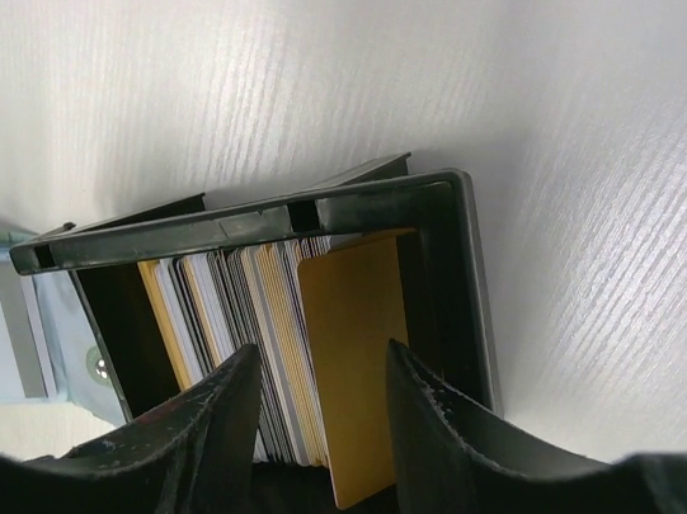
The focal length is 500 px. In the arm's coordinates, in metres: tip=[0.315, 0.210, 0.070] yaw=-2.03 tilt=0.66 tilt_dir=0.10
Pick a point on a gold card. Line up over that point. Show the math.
Gold card: pixel (356, 357)
Going straight down, the gripper lands at: (324, 353)
Error right in the picture ≈ 0.008 m
Error up in the picture ≈ -0.001 m
Picture right, in the arm's axes = (cos(yaw), sin(yaw)) = (cos(-2.03), sin(-2.03)) = (-0.443, -0.896)
Picture up, in the arm's axes = (-sin(yaw), cos(yaw)) = (0.896, -0.443)
Move = error right * picture right + error up * picture up = 0.008 * (-0.443, -0.896) + (-0.001) * (0.896, -0.443) = (-0.004, -0.007) m
Goal = tip + move = (0.315, 0.210) + (-0.004, -0.007) = (0.311, 0.203) m
Length of the move = sqrt((-0.004)^2 + (-0.007)^2) = 0.008 m
Already lined up (within 0.02 m)? 0.008 < 0.02, so yes
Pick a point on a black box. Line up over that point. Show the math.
Black box: pixel (259, 218)
Going straight down, the gripper lands at: (324, 353)
Error right in the picture ≈ -0.009 m
Error up in the picture ≈ 0.043 m
Picture right, in the arm's axes = (cos(yaw), sin(yaw)) = (cos(-2.03), sin(-2.03)) = (-0.443, -0.896)
Picture up, in the arm's axes = (-sin(yaw), cos(yaw)) = (0.896, -0.443)
Move = error right * picture right + error up * picture up = -0.009 * (-0.443, -0.896) + 0.043 * (0.896, -0.443) = (0.043, -0.011) m
Goal = tip + move = (0.315, 0.210) + (0.043, -0.011) = (0.358, 0.199) m
Length of the move = sqrt(0.043^2 + (-0.011)^2) = 0.044 m
Already lined up (within 0.02 m)? 0.044 >= 0.02, so no
